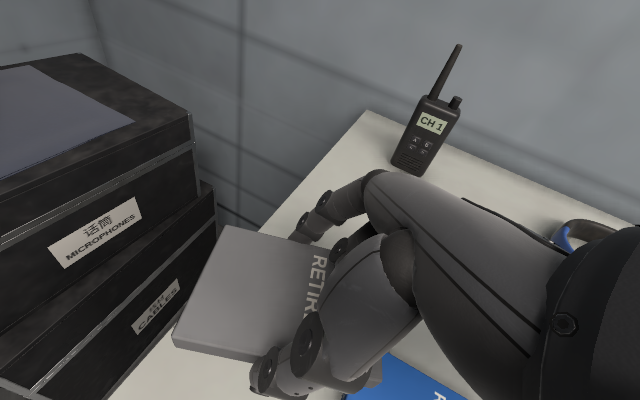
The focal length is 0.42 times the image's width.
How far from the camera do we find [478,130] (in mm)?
518

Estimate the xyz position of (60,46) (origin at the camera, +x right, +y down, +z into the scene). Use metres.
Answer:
(-0.676, -0.400, 0.736)

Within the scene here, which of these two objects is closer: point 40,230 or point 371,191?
point 371,191

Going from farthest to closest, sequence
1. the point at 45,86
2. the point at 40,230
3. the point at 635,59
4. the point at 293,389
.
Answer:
the point at 45,86
the point at 40,230
the point at 635,59
the point at 293,389

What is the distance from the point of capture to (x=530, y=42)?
0.42 metres

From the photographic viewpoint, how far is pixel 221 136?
0.82 m

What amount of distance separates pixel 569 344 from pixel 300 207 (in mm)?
316

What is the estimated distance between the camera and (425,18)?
456 millimetres

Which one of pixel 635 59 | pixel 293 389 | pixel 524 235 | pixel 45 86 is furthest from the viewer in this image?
pixel 45 86

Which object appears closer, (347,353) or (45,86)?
(347,353)

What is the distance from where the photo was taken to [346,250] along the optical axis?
164mm

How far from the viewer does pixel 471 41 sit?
0.45 metres

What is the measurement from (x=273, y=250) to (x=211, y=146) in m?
0.78

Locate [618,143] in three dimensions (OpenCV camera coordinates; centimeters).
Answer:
(46.7, -8.8, 44.2)

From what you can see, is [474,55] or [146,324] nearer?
[474,55]

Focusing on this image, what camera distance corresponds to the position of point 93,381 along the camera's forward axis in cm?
70.1

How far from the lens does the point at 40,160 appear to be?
43.6 cm

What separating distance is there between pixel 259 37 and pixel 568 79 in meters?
0.55

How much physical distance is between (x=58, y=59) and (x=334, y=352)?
2.955 feet

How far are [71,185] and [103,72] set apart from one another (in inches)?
13.34

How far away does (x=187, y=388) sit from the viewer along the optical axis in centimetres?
20.5

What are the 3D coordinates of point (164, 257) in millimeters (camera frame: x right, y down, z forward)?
(-411, 152, 748)

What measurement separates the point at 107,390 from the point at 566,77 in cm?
124.0
